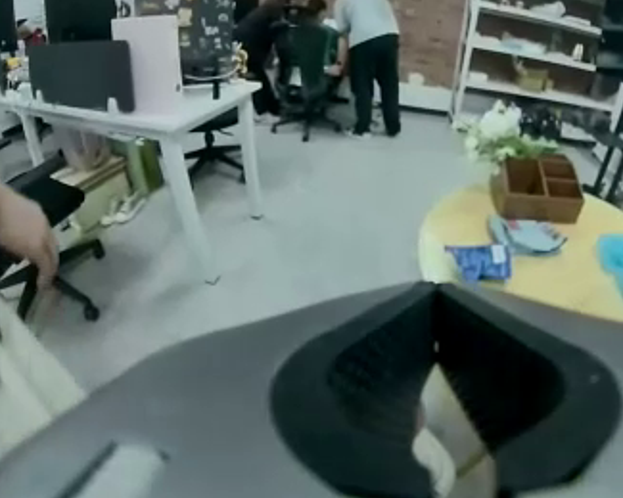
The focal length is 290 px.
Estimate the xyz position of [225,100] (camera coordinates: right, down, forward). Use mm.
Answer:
(-382, -559, 1117)

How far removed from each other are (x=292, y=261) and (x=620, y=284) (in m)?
1.324

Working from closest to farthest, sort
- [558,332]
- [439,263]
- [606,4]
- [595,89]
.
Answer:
1. [558,332]
2. [439,263]
3. [606,4]
4. [595,89]

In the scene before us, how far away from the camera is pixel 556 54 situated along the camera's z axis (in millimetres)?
1720

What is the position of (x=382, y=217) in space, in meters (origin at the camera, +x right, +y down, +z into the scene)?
(0.412, -0.177, 1.722)

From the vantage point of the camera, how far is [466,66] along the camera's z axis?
216.3cm

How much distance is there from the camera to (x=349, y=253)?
153.0 centimetres

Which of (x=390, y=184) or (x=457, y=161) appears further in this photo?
(x=457, y=161)

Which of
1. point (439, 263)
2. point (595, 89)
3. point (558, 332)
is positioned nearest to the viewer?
point (558, 332)

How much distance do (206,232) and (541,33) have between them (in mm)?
3809

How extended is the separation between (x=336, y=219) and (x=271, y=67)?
1838 millimetres

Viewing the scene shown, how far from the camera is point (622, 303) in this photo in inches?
13.10

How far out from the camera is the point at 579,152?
2.177m

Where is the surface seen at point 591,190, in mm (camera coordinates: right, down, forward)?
(2041, -271, 1479)

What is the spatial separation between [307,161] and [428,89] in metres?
2.014

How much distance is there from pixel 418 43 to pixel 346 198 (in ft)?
7.864

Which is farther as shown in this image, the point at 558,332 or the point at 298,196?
the point at 298,196

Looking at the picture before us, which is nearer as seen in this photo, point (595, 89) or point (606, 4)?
point (606, 4)

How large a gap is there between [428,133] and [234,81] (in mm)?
2134

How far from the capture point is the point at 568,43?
1781 mm

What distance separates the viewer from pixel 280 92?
95.93 inches

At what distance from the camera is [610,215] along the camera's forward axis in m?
0.473

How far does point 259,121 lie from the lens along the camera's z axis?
113.84 inches
